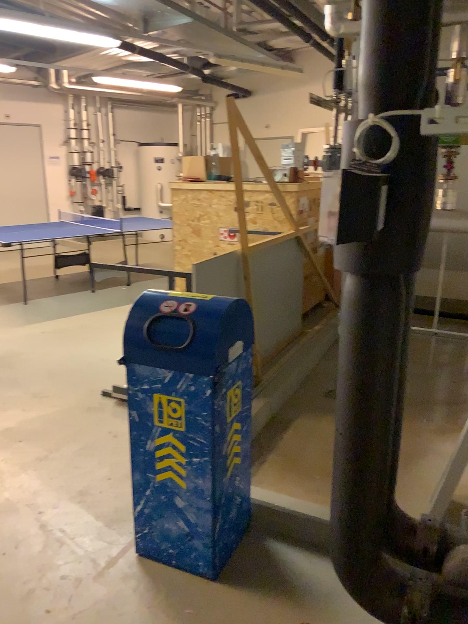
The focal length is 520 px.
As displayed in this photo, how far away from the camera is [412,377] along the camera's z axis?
12.6 ft

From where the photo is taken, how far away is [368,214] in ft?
3.51

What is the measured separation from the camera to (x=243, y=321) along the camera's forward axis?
199 cm

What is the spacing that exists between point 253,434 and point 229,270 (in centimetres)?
112

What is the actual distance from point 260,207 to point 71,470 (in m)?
2.68

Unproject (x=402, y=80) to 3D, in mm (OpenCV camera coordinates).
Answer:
(370, -491, 1129)

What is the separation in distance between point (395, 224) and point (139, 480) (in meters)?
1.41

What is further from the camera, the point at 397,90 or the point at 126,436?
the point at 126,436

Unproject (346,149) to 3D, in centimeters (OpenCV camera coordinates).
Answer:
(25, -35, 114)

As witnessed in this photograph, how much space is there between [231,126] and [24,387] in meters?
2.30

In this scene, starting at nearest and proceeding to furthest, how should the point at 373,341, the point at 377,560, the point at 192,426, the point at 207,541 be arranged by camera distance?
the point at 373,341 < the point at 377,560 < the point at 192,426 < the point at 207,541

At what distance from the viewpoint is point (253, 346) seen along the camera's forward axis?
422 centimetres

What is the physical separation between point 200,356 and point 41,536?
3.80 ft

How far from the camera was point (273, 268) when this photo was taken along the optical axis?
13.7 feet

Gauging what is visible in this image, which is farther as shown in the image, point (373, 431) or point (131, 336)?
point (131, 336)

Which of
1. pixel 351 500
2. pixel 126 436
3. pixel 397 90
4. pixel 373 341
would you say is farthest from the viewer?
pixel 126 436

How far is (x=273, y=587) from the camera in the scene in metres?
1.95

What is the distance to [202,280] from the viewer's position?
337cm

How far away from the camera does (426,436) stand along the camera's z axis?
299 centimetres

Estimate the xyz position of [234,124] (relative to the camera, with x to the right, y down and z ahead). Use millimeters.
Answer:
(7, -1168, 3340)

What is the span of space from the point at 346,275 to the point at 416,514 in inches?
55.8

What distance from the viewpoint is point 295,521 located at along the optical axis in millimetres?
2213

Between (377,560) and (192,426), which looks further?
(192,426)
